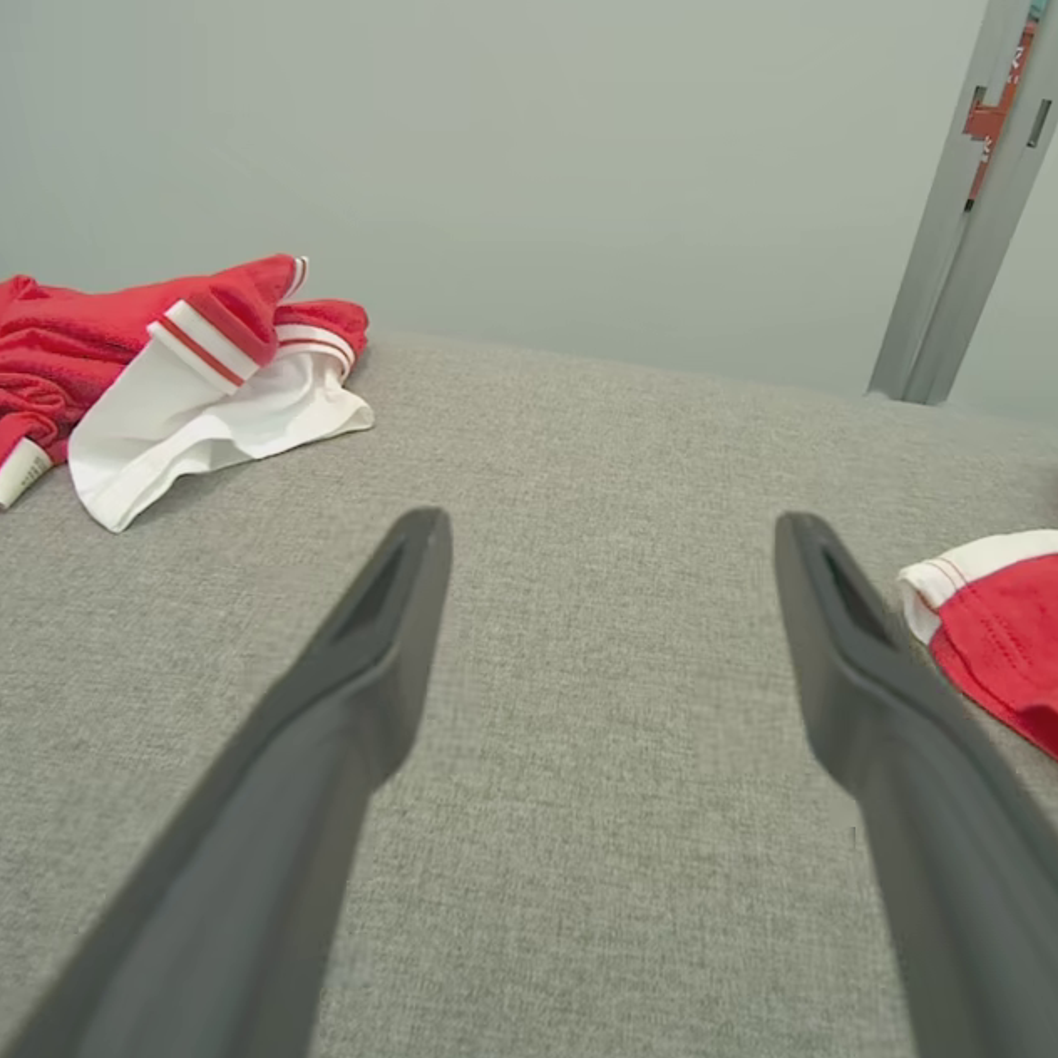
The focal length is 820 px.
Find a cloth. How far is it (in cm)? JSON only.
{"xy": [226, 395], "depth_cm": 32.3}
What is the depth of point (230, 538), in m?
0.287
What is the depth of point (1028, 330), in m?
0.706
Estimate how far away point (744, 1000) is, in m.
0.178
